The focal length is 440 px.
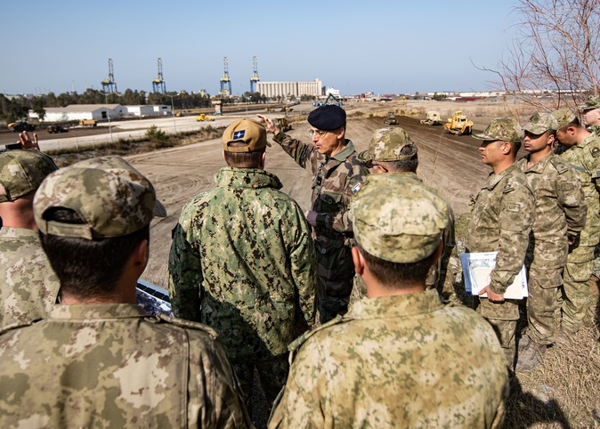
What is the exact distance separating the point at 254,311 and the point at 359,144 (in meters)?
22.4

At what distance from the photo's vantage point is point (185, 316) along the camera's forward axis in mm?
2943

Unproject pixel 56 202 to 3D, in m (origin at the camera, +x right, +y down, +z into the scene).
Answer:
(-0.71, -0.03, 1.34)

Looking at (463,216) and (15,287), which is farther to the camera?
(463,216)

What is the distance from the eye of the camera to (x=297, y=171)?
52.2 feet

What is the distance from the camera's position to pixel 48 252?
4.52ft

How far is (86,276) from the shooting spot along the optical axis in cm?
137

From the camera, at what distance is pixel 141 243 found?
148cm

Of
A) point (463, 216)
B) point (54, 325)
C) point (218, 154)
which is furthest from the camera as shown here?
point (218, 154)

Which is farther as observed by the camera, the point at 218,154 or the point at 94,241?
the point at 218,154

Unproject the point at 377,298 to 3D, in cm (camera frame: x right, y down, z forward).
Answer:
(26, 28, 144)

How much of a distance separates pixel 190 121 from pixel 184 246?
55494 mm

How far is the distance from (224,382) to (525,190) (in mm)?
3021

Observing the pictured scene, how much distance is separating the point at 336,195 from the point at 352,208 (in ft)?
8.52

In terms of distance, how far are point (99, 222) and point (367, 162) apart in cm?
300

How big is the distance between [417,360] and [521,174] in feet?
9.18

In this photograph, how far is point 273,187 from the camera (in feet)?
9.29

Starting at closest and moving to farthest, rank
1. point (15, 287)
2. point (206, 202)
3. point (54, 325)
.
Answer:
point (54, 325) < point (15, 287) < point (206, 202)

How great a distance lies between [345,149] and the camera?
14.0 ft

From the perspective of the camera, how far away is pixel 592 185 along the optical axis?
202 inches

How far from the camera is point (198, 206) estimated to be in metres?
2.71

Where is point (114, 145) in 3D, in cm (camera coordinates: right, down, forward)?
(-1094, -408, 2680)

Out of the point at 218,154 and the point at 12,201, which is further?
the point at 218,154
